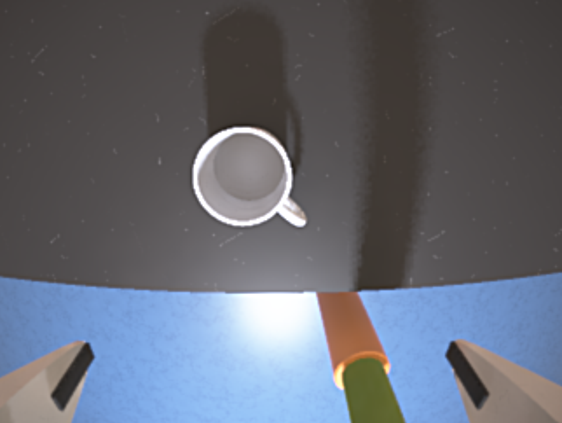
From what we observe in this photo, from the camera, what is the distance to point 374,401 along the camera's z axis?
1.084 feet

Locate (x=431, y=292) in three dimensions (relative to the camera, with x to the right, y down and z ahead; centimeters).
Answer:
(70.4, 36.8, 130.7)

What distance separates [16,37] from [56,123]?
0.169 meters

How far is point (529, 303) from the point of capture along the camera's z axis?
1361 millimetres

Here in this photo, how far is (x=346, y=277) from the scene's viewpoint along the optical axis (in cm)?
40.1

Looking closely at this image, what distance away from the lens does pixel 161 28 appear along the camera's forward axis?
31.1 centimetres

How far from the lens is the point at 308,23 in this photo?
0.316m

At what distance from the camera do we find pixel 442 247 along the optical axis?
39.4 cm

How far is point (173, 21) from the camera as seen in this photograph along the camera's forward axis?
0.310m

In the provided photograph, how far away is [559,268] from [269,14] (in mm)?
627

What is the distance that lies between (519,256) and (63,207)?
695 mm

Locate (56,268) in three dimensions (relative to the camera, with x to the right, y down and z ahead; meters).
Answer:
(-0.346, 0.084, 0.392)

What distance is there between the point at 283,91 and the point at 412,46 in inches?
6.73

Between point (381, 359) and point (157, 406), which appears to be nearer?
point (381, 359)

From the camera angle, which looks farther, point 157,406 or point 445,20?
point 157,406

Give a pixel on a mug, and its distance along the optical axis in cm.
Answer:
(245, 177), 35.9 cm

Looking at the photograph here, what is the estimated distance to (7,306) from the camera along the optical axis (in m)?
1.307
